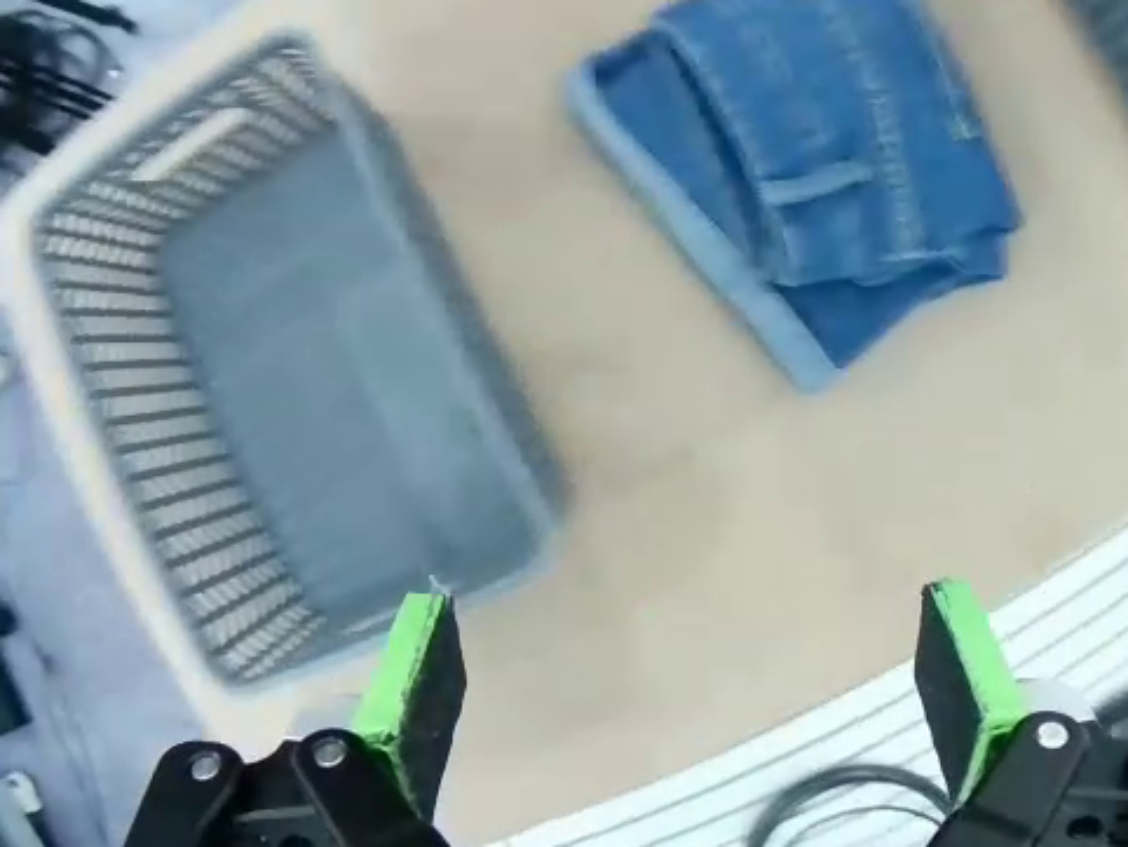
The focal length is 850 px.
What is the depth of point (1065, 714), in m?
0.10
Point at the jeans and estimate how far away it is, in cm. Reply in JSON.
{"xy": [812, 146], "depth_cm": 42.9}
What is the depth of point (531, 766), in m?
0.51
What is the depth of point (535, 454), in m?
0.47
